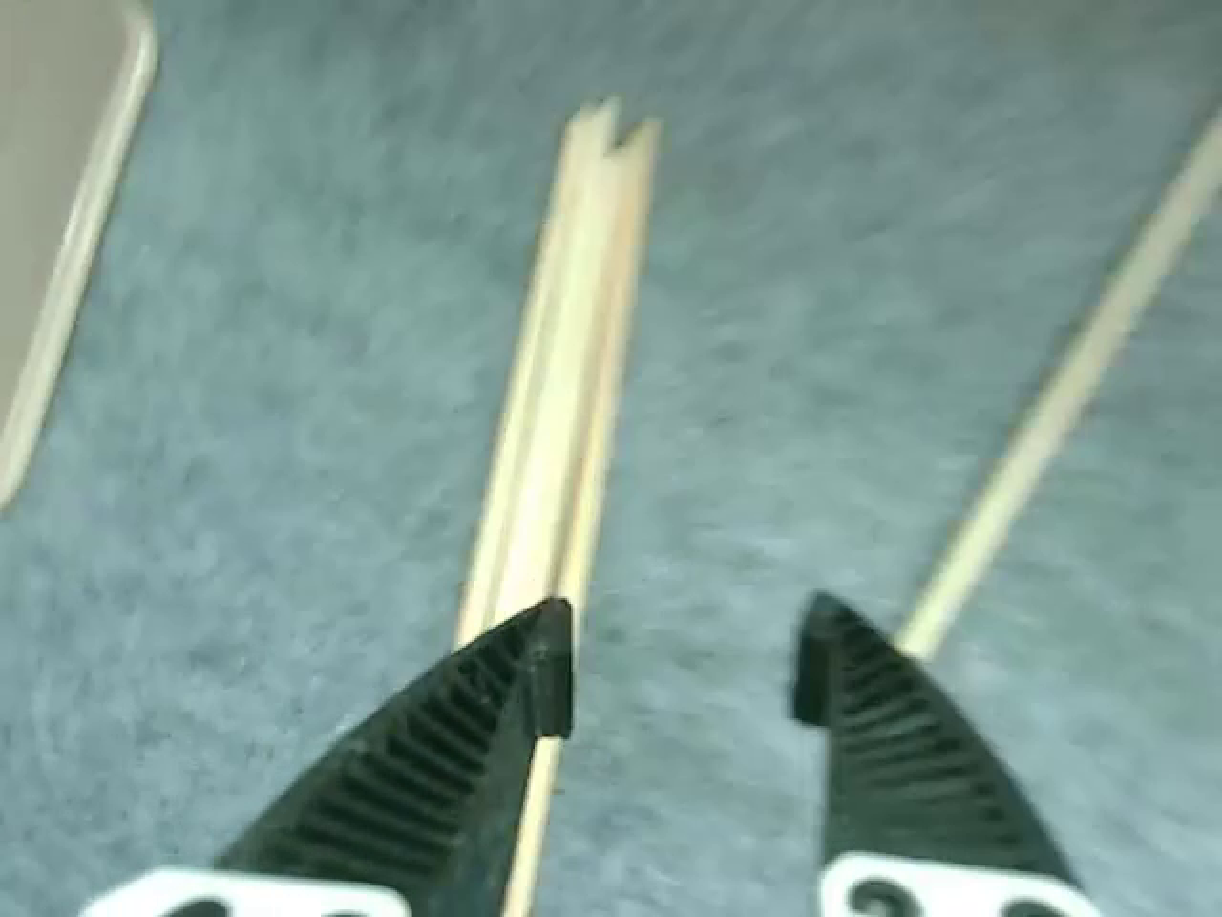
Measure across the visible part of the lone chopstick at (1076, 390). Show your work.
Actual span ≈ 1.2 cm
Edge pixels: (1052, 375), (1091, 399)
Span in pixels = sqrt((1091 - 1052)^2 + (399 - 375)^2) = 46 px
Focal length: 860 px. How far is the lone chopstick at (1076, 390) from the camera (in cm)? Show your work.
Depth = focal length * actual span / span in pixels = 860 * 1.2 / 46 = 22.4 cm
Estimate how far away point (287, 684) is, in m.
0.197
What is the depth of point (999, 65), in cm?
23.3
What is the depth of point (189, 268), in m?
0.211
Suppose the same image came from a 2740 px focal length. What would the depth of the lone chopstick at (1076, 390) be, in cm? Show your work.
Depth = focal length * actual span / span in pixels = 2740 * 1.2 / 46 = 71.5 cm
